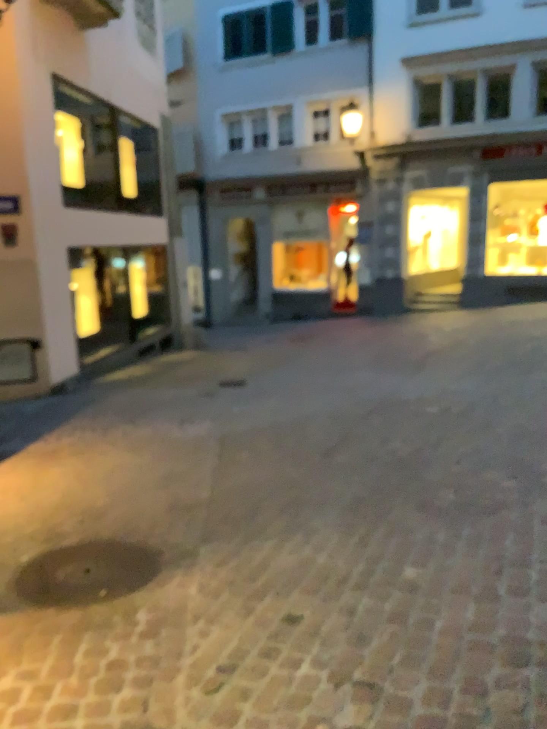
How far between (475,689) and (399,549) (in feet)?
3.35

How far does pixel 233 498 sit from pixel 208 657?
1.67 m

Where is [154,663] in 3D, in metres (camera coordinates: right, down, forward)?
(-0.43, 1.11, 2.24)

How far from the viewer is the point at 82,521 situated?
365 centimetres

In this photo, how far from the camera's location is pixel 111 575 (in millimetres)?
2963

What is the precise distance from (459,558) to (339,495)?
3.52ft

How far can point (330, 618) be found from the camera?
7.86 feet

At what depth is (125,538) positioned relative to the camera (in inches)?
134

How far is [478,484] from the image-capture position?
3.60 metres

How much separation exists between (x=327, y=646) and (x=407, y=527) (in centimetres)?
108

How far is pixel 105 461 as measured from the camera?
4812 mm

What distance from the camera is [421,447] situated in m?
4.46

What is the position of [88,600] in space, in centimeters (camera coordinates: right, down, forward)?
(-82, 108, 273)

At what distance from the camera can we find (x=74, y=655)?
2312 mm

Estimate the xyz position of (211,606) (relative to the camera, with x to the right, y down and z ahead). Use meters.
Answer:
(-0.26, 1.06, 2.60)

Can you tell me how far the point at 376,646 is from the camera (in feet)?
7.13
